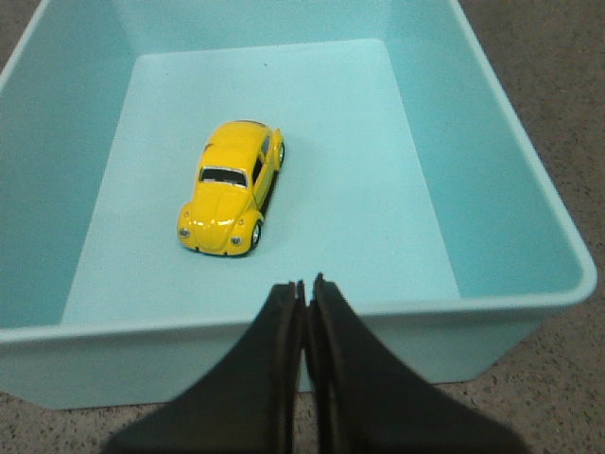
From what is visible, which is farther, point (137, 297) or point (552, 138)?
point (552, 138)

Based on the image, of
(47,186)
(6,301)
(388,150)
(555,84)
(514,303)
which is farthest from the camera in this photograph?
(555,84)

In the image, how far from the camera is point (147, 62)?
40.6cm

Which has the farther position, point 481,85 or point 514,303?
point 481,85

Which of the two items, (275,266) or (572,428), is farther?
(275,266)

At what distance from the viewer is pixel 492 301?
0.479ft

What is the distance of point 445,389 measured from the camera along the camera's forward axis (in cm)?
22.9

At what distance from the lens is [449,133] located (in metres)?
0.268

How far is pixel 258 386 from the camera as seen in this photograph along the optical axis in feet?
0.234

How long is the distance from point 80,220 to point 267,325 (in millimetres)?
229

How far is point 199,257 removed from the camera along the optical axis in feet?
0.914

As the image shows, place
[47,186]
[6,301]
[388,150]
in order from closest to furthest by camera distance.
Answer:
[6,301]
[47,186]
[388,150]

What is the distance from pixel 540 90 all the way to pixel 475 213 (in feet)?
0.629

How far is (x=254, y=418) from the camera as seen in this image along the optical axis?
0.062 m

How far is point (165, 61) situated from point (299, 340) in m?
0.356

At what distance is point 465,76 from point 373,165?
0.095 meters

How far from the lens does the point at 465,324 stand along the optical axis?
0.157 metres

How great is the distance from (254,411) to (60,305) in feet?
0.753

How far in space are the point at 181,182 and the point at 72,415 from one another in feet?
0.500

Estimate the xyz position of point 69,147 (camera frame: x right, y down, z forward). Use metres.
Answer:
(-0.140, -0.035, 0.280)

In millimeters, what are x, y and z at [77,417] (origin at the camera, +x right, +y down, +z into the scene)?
(-110, 102, 227)

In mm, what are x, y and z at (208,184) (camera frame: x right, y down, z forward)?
(-56, -12, 272)

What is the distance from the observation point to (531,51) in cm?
40.1
